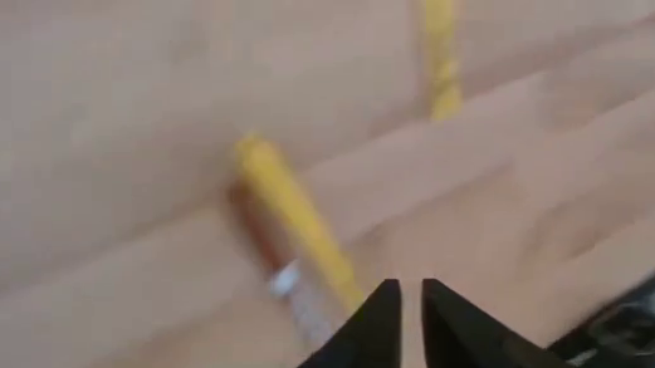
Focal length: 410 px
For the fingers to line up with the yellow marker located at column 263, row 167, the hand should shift 6.6 centimetres to the left.
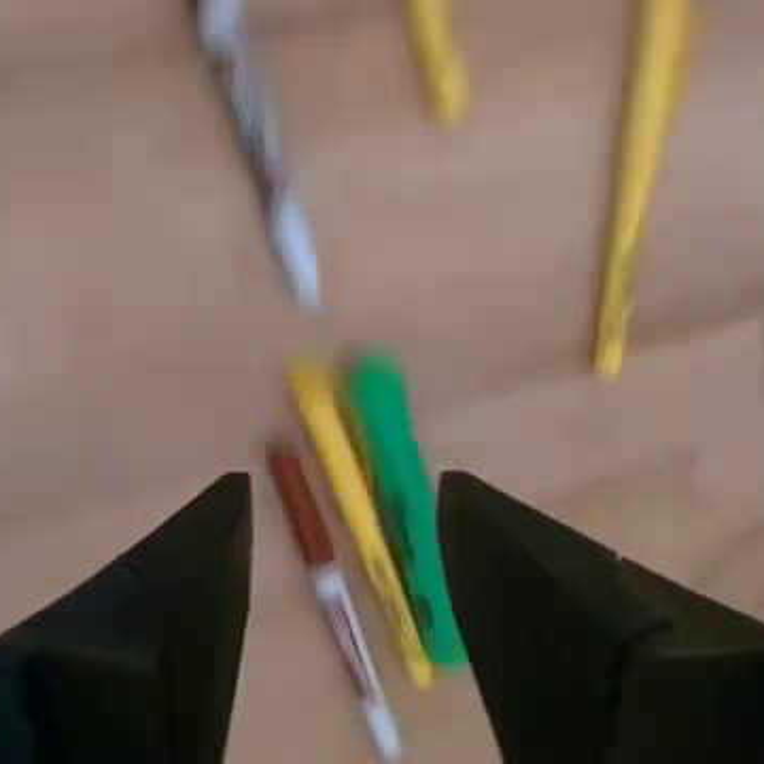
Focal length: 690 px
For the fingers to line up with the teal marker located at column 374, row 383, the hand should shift 1.8 centimetres to the right.
